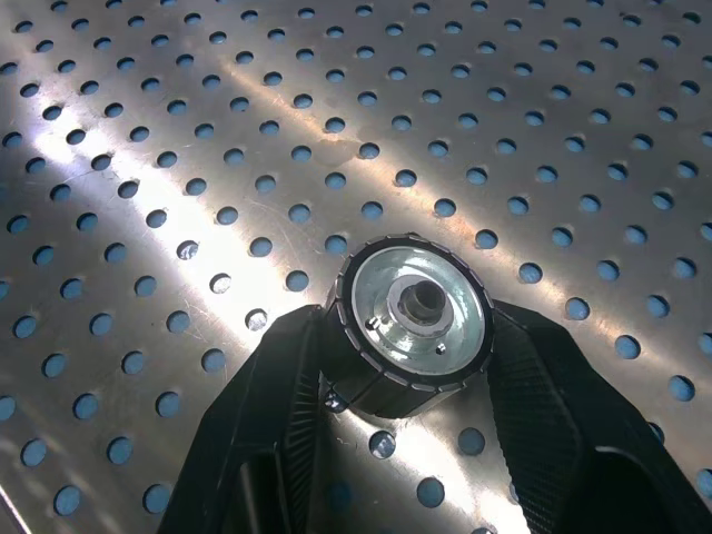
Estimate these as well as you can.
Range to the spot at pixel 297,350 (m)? 0.079m.
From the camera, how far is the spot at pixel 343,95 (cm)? 15.1cm.
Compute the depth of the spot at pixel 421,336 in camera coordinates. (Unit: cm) 8.8cm.
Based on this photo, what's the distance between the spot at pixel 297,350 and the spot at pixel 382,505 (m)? 0.046m.
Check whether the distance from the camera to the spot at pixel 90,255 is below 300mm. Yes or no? Yes.
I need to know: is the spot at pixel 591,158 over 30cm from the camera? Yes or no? No.
